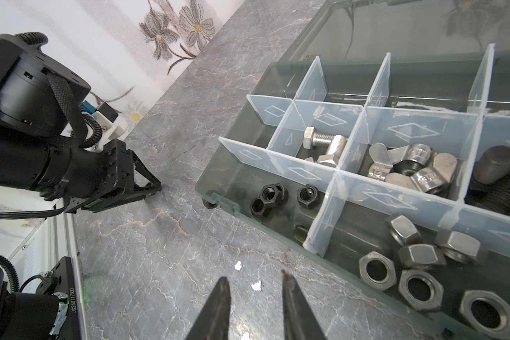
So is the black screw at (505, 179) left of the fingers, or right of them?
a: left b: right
b: right
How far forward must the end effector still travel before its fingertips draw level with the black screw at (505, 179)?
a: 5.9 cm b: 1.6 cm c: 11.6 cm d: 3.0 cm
a: 5.9 cm
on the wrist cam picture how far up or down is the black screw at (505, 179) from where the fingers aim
1.7 cm up
